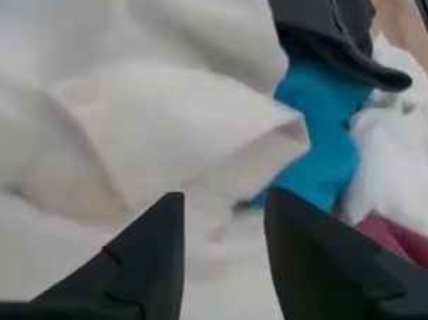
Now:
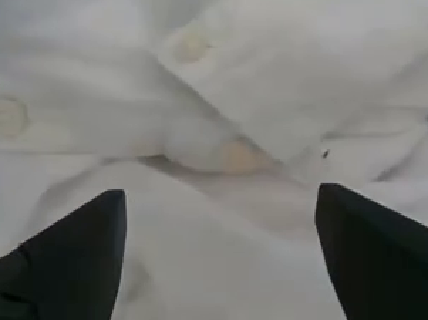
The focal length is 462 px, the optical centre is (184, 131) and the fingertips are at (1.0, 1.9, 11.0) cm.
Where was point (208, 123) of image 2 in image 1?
[75, 161]
